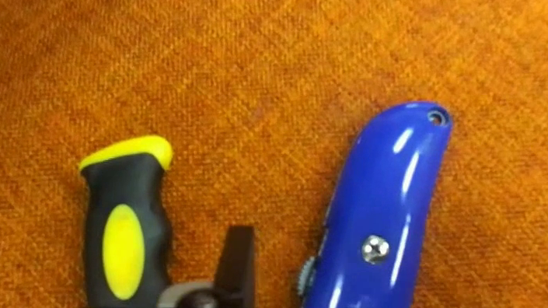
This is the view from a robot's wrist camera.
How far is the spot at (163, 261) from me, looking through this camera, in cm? ~16.9 cm.
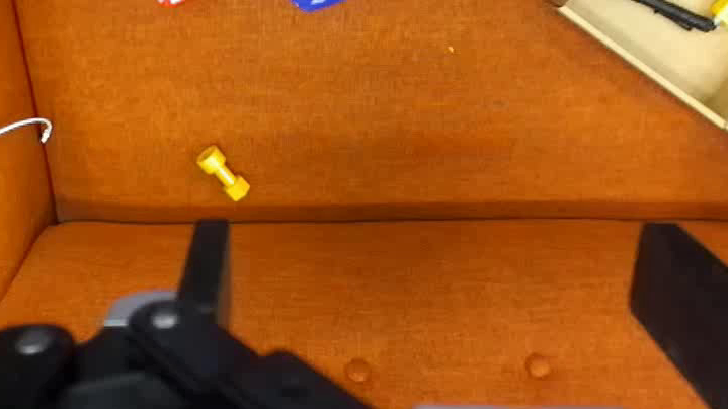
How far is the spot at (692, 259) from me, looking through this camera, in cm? ~14.6 cm.
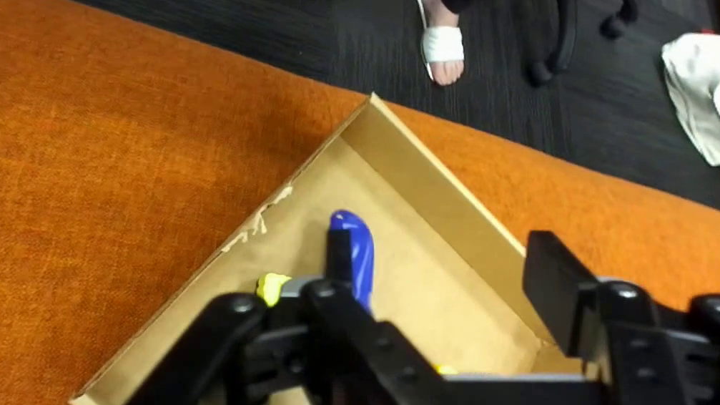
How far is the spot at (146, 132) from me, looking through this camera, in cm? ~33.0 cm.
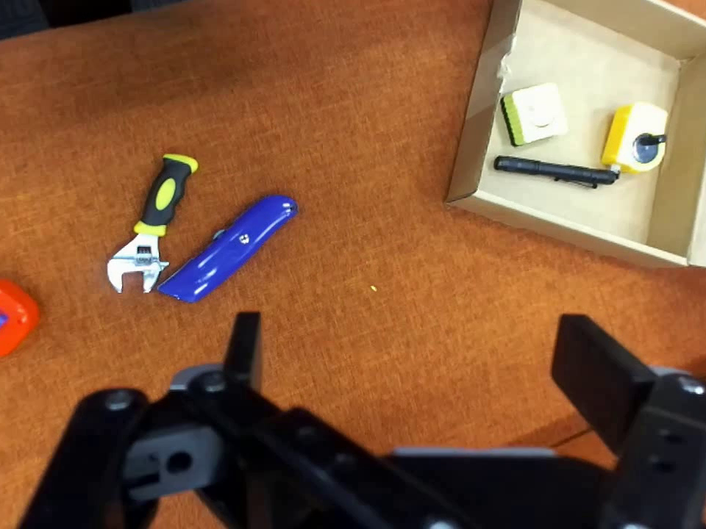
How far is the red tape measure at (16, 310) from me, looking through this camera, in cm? ~38.6 cm.
